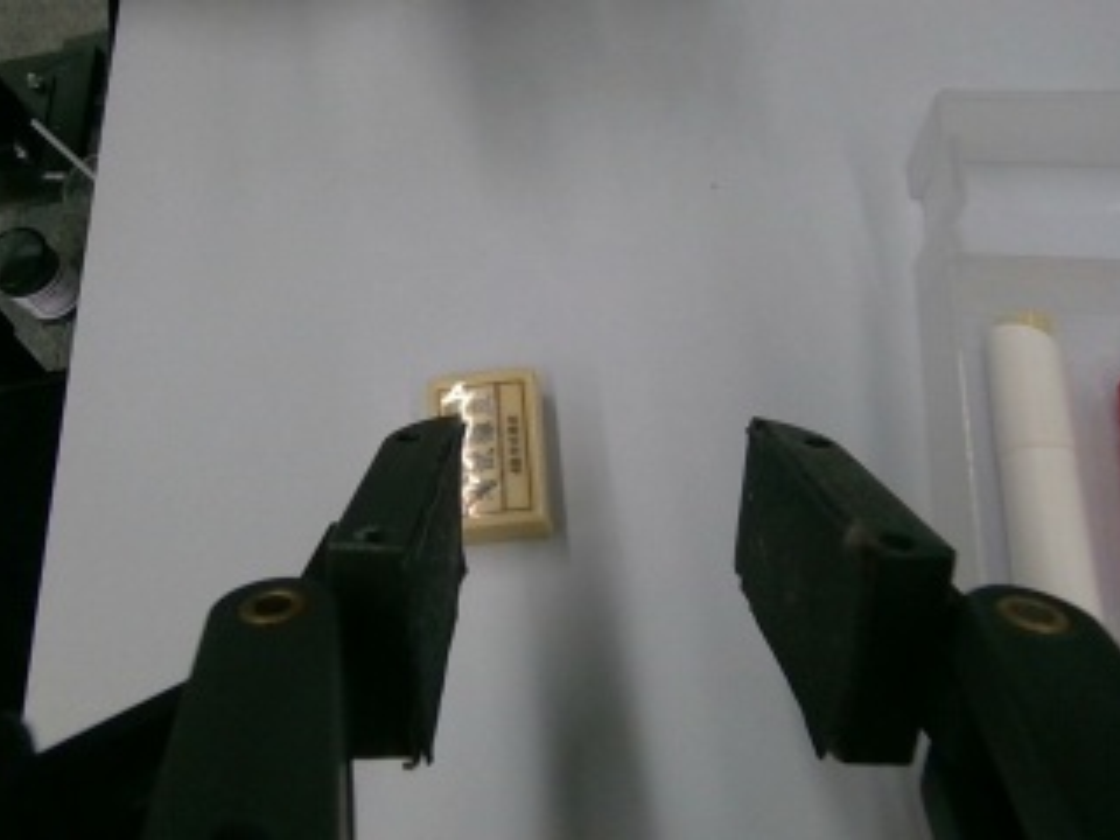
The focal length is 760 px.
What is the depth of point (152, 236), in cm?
19.7
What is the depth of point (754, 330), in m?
0.17
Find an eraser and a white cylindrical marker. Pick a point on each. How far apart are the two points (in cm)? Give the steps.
Eraser: at (488, 397), depth: about 15.3 cm
White cylindrical marker: at (1051, 558), depth: about 13.3 cm
Gap in the image plane: about 10.4 cm
Depth gap = 15.3 - 13.3 = 2.0 cm
Distance = sqrt(gap in the image plane^2 + depth gap^2) = sqrt(10.4^2 + 2.0^2) = 10.6 cm
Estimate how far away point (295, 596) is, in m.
0.07
